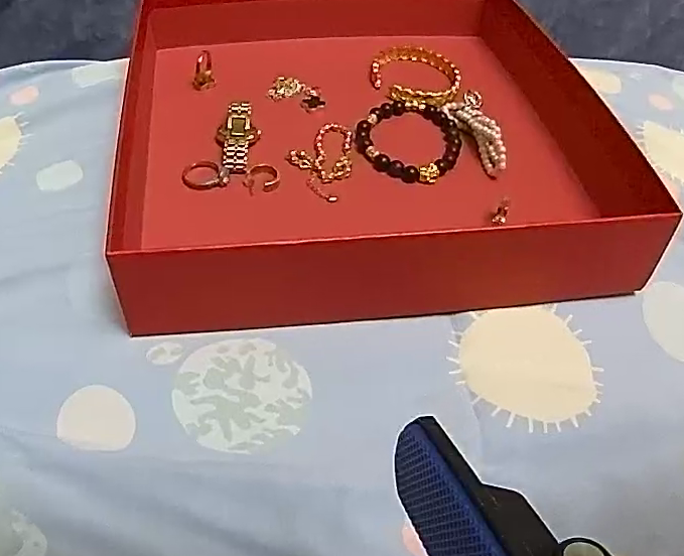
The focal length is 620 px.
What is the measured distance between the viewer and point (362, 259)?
0.23 meters

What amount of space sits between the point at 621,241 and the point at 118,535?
0.22m

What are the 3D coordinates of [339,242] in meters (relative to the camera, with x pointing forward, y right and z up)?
(0.216, -0.001, 0.012)

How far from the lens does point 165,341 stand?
0.24 metres

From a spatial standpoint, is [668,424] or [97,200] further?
[97,200]

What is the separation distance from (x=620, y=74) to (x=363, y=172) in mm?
257

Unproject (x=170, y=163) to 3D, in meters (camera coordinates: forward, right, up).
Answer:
(0.309, -0.087, 0.059)

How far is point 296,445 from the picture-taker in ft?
0.71

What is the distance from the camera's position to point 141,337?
0.24m

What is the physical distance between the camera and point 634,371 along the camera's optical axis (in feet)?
0.83

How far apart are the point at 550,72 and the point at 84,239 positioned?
0.27 meters

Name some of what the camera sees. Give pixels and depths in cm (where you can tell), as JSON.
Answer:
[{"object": "gold chain bangle", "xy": [418, 70]}, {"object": "red box", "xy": [376, 281], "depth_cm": 23.6}, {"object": "dark bead bracelet", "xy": [406, 143]}, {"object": "light blue tablecloth", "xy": [63, 393], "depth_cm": 21.6}, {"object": "gold watch", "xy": [237, 138], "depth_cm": 31.1}, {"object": "thin gold chain", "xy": [322, 163]}]

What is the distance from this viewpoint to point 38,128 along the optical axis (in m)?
0.32

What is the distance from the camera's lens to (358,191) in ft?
1.01

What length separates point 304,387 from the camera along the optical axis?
0.23 m

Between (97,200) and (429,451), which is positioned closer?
(429,451)

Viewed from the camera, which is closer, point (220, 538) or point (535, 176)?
point (220, 538)

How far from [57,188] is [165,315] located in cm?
11.2
